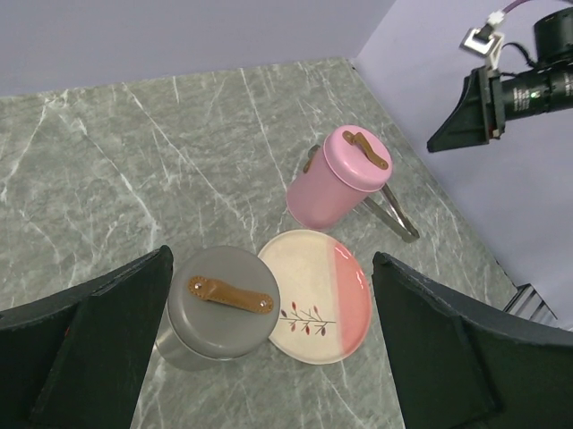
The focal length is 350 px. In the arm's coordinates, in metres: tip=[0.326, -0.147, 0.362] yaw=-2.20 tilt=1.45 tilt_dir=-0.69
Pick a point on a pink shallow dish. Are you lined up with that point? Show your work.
Pink shallow dish: at (323, 323)
Where the gripper would land if lowered straight down: (187, 345)
Offset right in the picture ~ 0.218 m
Offset up in the picture ~ 0.077 m
Picture right, in the arm's axes = (cos(yaw), sin(yaw)) = (cos(-2.20), sin(-2.20)) = (-0.589, -0.808)
Picture up, in the arm's axes = (-sin(yaw), cos(yaw)) = (0.808, -0.589)
Move = offset right * picture right + offset up * picture up = 0.218 * (-0.589, -0.808) + 0.077 * (0.808, -0.589) = (-0.066, -0.221) m
Target = tip + move = (0.326, -0.147) + (-0.066, -0.221) = (0.260, -0.368) m
Length of the move = sqrt((-0.066)**2 + (-0.221)**2) = 0.231 m
Lined up (within 0.02 m)? 0.231 >= 0.02, so no
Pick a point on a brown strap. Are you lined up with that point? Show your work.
Brown strap: at (208, 290)
Where the gripper would land if lowered straight down: (187, 345)
Offset right in the picture ~ 0.008 m
Offset up in the picture ~ 0.044 m
Picture right, in the arm's axes = (cos(yaw), sin(yaw)) = (cos(-2.20), sin(-2.20)) = (-0.589, -0.808)
Picture up, in the arm's axes = (-sin(yaw), cos(yaw)) = (0.808, -0.589)
Move = offset right * picture right + offset up * picture up = 0.008 * (-0.589, -0.808) + 0.044 * (0.808, -0.589) = (0.031, -0.032) m
Target = tip + move = (0.326, -0.147) + (0.031, -0.032) = (0.357, -0.179) m
Length of the move = sqrt(0.031**2 + (-0.032)**2) = 0.045 m
Lined up (within 0.02 m)? 0.045 >= 0.02, so no
